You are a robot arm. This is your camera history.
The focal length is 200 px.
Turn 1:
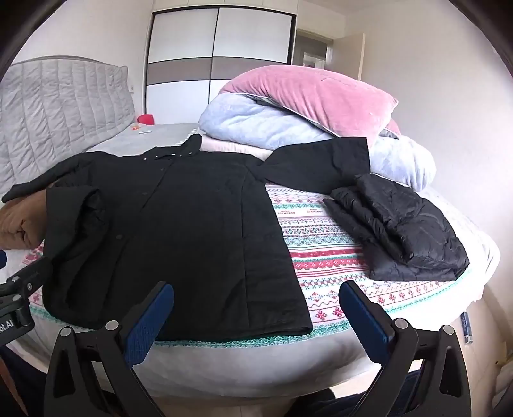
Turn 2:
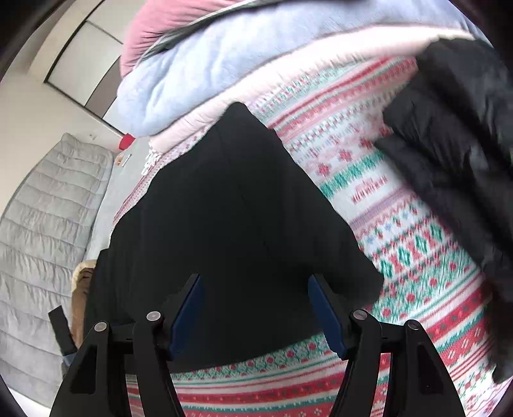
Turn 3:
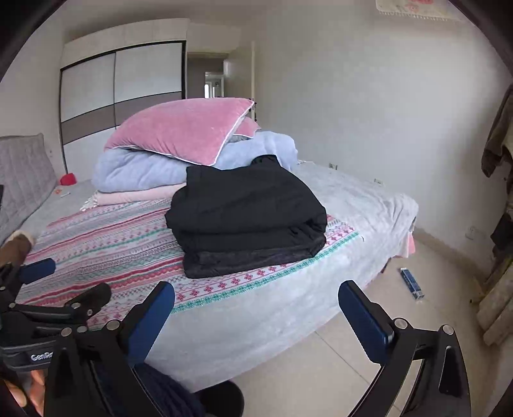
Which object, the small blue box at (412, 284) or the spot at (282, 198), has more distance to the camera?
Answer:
small blue box at (412, 284)
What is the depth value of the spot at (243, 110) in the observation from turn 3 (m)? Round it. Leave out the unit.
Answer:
0.73
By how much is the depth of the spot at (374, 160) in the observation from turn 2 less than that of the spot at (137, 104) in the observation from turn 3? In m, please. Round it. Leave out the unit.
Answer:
1.54
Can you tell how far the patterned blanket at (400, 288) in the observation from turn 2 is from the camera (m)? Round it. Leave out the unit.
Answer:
0.12
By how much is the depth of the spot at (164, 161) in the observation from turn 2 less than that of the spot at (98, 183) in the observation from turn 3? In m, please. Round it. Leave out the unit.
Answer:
0.09
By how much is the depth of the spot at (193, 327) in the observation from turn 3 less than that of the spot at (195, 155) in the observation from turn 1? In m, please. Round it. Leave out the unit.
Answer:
0.33
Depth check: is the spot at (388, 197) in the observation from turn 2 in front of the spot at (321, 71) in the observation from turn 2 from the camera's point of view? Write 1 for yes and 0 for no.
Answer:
1
